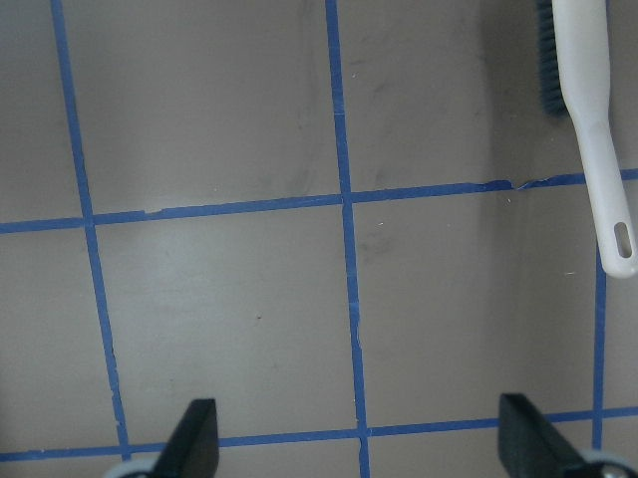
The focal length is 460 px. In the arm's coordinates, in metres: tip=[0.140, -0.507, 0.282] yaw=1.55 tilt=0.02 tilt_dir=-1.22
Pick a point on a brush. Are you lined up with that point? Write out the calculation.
Brush: pixel (587, 101)
Where the gripper would land: (339, 270)
Gap right in the image ≈ 0.197 m
Gap up in the image ≈ 0.145 m
Image right, in the arm's axes = (cos(yaw), sin(yaw)) = (cos(1.55), sin(1.55)) = (0.021, 1.000)
Image up, in the arm's axes = (-sin(yaw), cos(yaw)) = (-1.000, 0.021)
Move = gap right * image right + gap up * image up = 0.197 * (0.021, 1.000) + 0.145 * (-1.000, 0.021) = (-0.141, 0.200) m
Goal = tip + move = (0.140, -0.507) + (-0.141, 0.200) = (-0.001, -0.307) m
Length of the move = sqrt((-0.141)^2 + 0.200^2) = 0.245 m
Lined up (within 0.02 m)? 0.245 >= 0.02, so no
